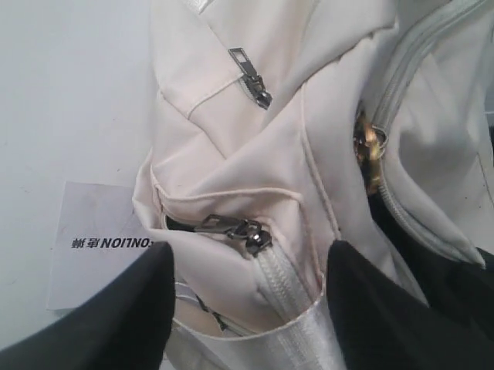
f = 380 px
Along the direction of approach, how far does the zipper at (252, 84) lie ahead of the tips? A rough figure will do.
~0.12 m
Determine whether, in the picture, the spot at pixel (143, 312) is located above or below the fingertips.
below
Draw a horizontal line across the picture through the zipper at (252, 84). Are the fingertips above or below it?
below
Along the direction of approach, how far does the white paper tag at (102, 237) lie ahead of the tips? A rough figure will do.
~0.09 m
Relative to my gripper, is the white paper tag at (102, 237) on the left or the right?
left
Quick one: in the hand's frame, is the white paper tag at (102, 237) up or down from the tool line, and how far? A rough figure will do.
down 0.04 m
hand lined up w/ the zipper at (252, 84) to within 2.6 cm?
no
